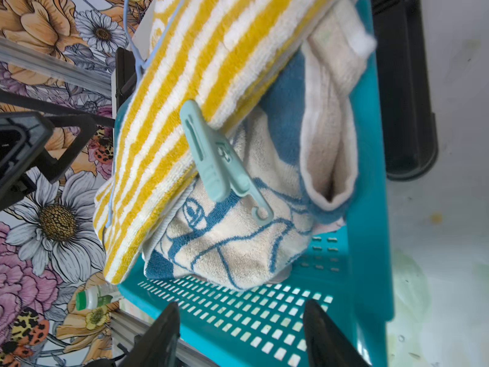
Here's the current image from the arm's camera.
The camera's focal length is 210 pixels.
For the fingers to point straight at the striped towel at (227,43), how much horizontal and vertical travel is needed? 0.008 m to the left, 0.103 m up
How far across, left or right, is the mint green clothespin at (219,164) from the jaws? 0.012 m to the left
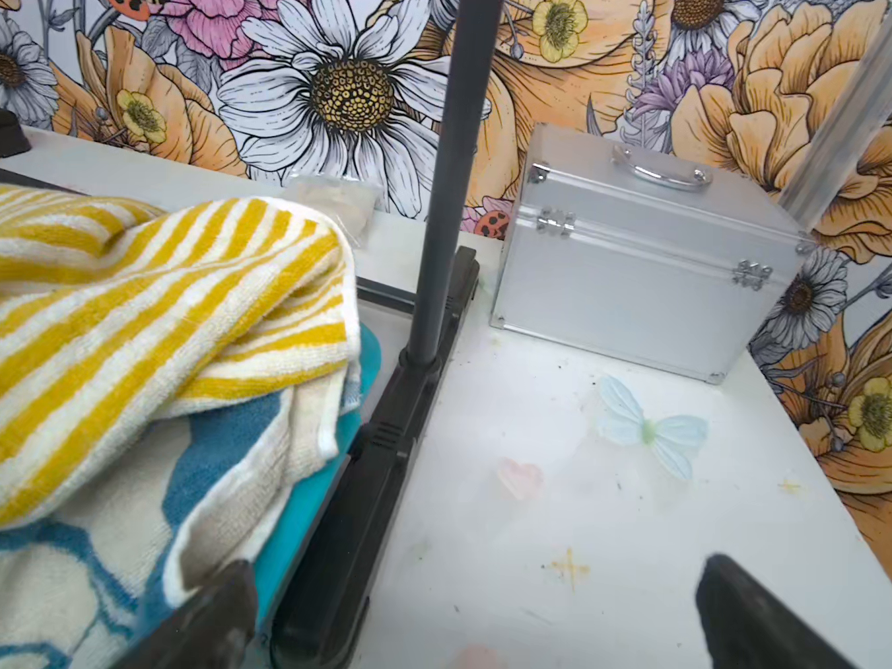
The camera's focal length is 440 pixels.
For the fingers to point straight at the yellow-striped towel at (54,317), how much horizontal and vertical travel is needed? 0.155 m to the left, 0.018 m up
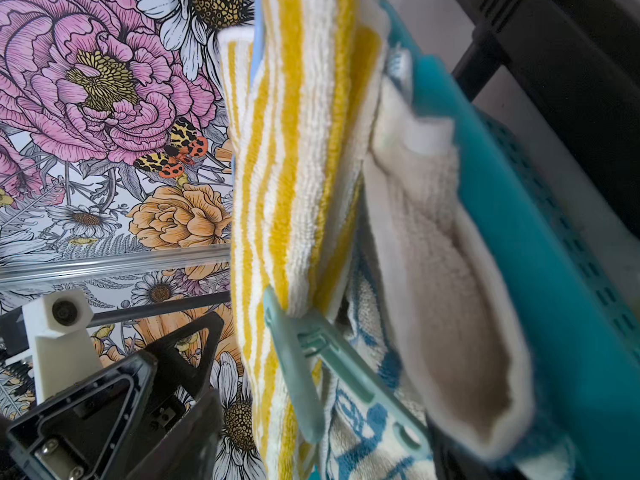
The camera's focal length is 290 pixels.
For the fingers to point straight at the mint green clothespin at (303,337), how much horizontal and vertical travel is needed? 0.008 m to the left, 0.008 m up
